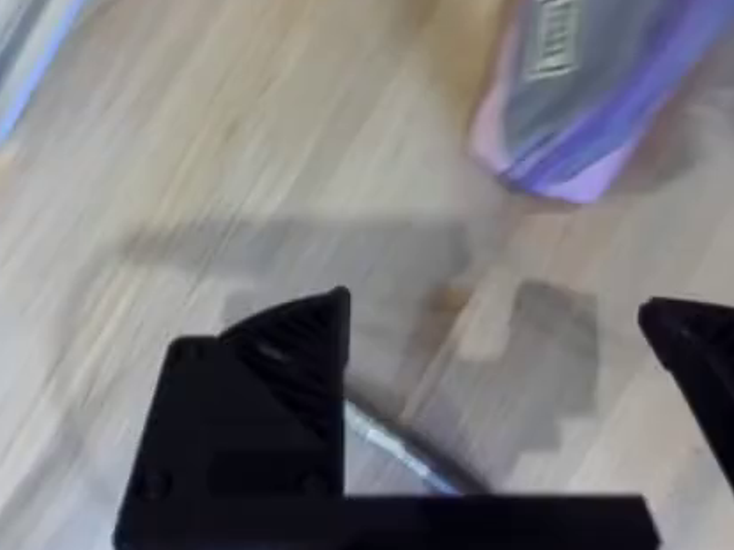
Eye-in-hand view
- Tell me the distance from the viewpoint to the pen near (400, 450).
(1) 17 centimetres
(2) 61 centimetres
(3) 32 centimetres
- 3
- How far away from the viewer does point (354, 448) sit?
(1) 32 centimetres
(2) 16 centimetres
(3) 8 centimetres
(4) 4 centimetres
- 1
- Between the small grey sewn tag near (559, 30) and point (733, 126), what's closest to the camera?
(1) point (733, 126)
(2) the small grey sewn tag near (559, 30)
- 2
- How much distance separates the camera from the purple bag near (621, 62)?
(1) 3 centimetres
(2) 6 centimetres
(3) 26 centimetres
(4) 13 centimetres
- 3
- For my depth test, please say which of point (570, 66) and point (450, 204) is the farther object.
(1) point (450, 204)
(2) point (570, 66)
- 1
- Tell me the distance from the viewpoint to point (630, 427).
(1) 33 centimetres
(2) 22 centimetres
(3) 14 centimetres
(4) 9 centimetres
- 1
